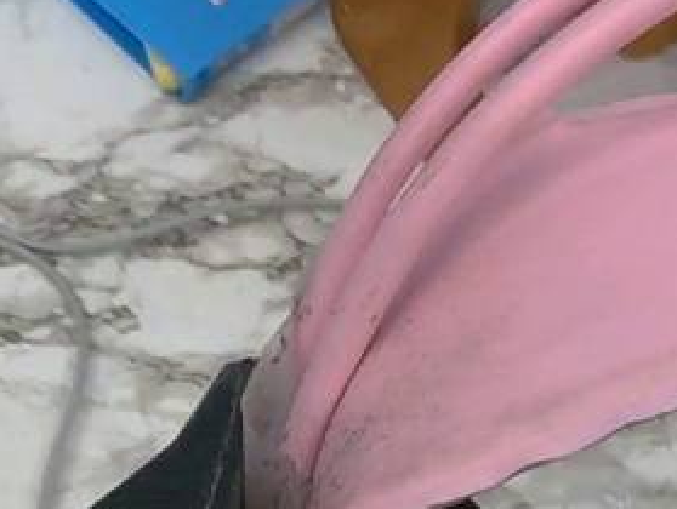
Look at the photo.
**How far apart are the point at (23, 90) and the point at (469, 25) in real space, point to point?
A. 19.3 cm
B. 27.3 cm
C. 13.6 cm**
A. 19.3 cm

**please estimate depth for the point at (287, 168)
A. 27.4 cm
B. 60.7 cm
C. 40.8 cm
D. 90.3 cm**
C. 40.8 cm

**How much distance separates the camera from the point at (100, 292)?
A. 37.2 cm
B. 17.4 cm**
A. 37.2 cm

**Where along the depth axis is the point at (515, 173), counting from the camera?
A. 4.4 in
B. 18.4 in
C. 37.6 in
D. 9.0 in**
A. 4.4 in

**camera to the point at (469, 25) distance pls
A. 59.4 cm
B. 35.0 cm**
B. 35.0 cm

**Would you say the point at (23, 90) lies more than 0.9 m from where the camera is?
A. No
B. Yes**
A. No

